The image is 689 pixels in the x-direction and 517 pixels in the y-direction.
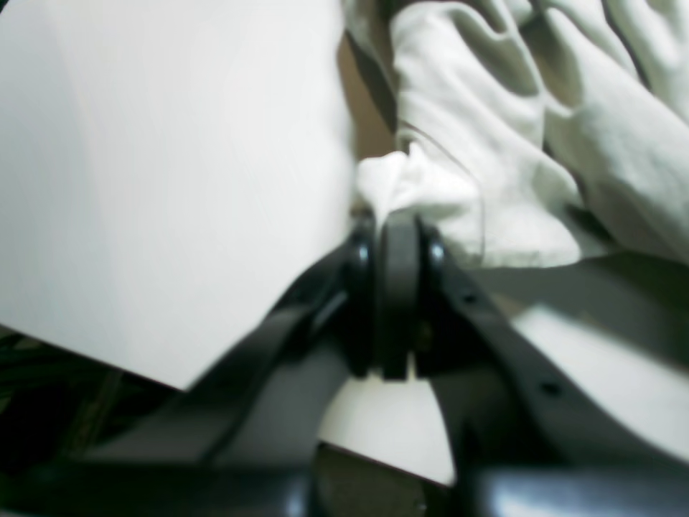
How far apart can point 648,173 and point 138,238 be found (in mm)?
247

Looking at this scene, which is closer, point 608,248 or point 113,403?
point 608,248

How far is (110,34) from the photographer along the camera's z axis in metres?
0.255

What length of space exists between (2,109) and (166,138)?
0.103 metres

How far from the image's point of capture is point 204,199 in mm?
226

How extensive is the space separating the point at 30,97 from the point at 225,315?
0.594ft

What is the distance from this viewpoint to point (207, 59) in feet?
0.803

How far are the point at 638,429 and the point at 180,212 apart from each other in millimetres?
264

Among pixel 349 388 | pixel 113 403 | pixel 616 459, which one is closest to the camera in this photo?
pixel 616 459

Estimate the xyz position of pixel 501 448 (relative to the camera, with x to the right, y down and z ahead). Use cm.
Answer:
(2.6, 3.2, 6.2)

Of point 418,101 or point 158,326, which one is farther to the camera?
point 158,326

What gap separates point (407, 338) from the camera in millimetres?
101

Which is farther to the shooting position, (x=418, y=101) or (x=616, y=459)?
(x=418, y=101)

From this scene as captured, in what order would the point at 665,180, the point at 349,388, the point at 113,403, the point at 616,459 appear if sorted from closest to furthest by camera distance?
the point at 616,459 → the point at 665,180 → the point at 349,388 → the point at 113,403

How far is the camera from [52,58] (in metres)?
0.255

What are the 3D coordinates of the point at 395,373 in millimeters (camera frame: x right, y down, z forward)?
(14, 31, 105)

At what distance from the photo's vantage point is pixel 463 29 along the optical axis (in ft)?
0.526

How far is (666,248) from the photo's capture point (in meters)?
0.163

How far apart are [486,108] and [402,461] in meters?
0.166

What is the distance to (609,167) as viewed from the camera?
0.150 meters

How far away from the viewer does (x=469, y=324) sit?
76 mm

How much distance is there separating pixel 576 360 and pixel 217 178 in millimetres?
217

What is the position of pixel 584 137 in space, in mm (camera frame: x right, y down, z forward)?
(102, -51, 155)
